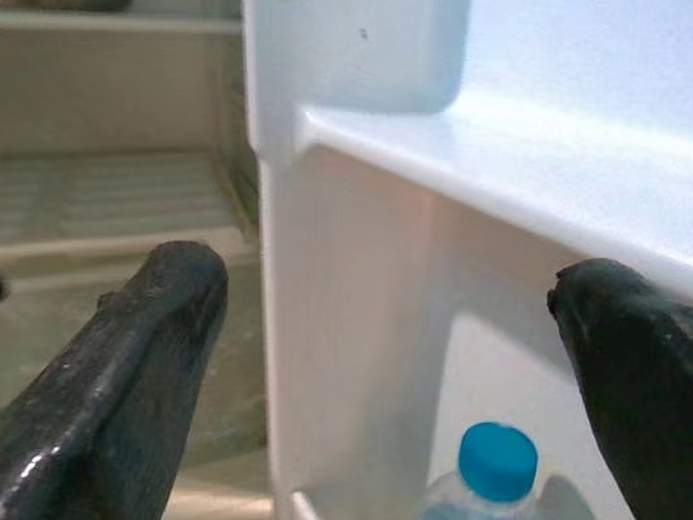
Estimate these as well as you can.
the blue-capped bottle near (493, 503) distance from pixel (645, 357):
162 millimetres
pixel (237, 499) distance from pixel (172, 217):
251 millimetres
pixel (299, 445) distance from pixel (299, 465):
14 millimetres
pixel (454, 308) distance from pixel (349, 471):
115 millimetres
